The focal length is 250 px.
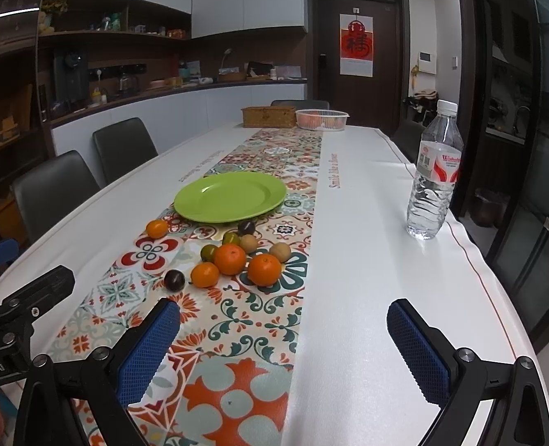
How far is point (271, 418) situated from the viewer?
0.165 m

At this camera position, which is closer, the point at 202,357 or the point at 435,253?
the point at 202,357

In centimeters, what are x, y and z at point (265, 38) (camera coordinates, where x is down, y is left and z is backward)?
(-175.2, 10.7, -194.0)

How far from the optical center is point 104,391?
46 millimetres

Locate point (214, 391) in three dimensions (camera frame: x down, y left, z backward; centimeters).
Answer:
(15.1, 5.6, -18.6)

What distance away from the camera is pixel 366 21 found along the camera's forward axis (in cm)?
180.3

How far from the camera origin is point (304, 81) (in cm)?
198.0

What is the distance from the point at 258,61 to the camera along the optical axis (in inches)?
81.60

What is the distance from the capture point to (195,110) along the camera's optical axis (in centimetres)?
192.3

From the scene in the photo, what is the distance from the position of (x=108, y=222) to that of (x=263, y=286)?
37.6 centimetres

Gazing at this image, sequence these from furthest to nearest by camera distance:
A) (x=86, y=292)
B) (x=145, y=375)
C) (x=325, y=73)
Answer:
(x=325, y=73), (x=86, y=292), (x=145, y=375)

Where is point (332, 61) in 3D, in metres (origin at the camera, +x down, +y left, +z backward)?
(-1.619, -0.563, -2.114)

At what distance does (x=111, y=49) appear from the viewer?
1.264 metres

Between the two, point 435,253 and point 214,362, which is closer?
point 214,362

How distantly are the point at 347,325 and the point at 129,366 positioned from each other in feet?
0.765

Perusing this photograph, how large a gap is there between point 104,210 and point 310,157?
0.586 m

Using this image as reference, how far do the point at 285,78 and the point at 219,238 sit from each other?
84.49 inches

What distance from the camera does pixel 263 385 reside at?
193 millimetres

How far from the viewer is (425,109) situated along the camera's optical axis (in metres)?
1.747

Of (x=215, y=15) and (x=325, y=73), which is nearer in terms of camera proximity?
(x=215, y=15)

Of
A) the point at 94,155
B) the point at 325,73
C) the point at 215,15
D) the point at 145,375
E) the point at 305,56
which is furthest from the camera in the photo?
the point at 325,73

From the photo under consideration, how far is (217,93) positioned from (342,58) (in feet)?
4.202

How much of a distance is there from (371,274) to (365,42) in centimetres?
258.7
